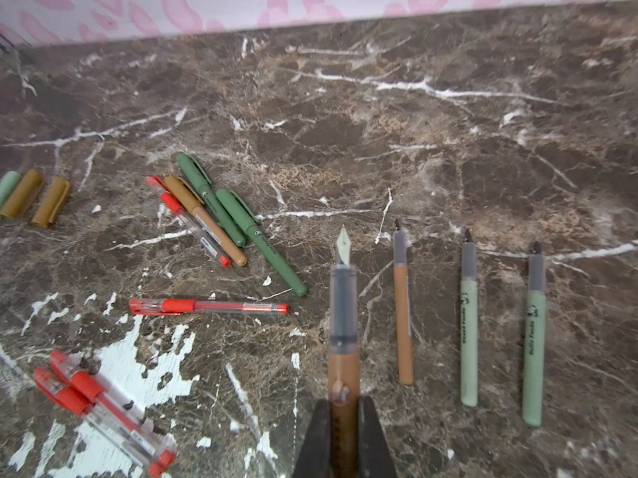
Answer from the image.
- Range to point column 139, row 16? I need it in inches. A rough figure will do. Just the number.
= 18
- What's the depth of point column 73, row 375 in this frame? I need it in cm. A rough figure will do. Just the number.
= 24
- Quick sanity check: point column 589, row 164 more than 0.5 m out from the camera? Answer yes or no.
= No
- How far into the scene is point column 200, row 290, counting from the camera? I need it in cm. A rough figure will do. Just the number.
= 26
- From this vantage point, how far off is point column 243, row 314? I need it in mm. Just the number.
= 240
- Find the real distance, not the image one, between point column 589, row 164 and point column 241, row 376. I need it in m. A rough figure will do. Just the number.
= 0.35
